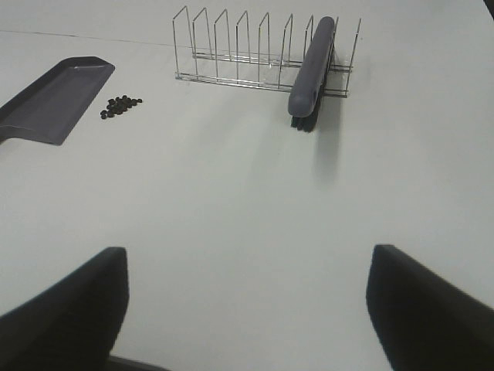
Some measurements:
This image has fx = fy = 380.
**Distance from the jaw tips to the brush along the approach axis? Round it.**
40 centimetres or so.

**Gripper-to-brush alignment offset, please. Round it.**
Go 9 centimetres to the right and 2 centimetres up.

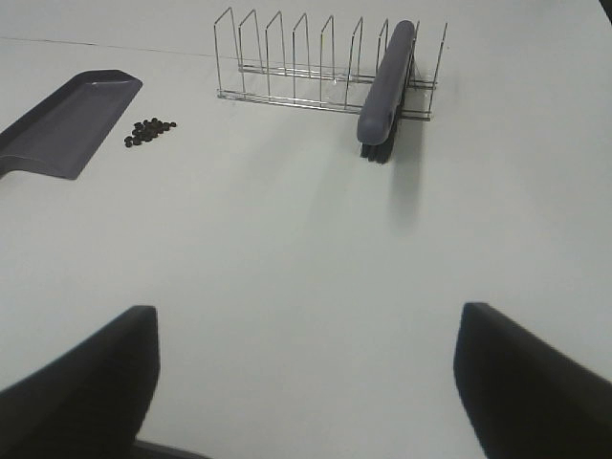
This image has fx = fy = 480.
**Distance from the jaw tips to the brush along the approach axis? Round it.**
39 centimetres or so.

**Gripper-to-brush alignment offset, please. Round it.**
Go 9 centimetres to the right and 2 centimetres up.

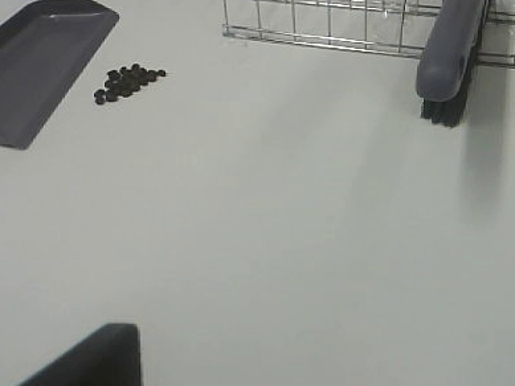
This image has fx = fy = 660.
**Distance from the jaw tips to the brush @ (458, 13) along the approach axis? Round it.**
41 centimetres or so.

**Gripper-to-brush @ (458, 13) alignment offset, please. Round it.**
Go 9 centimetres to the right and 2 centimetres up.

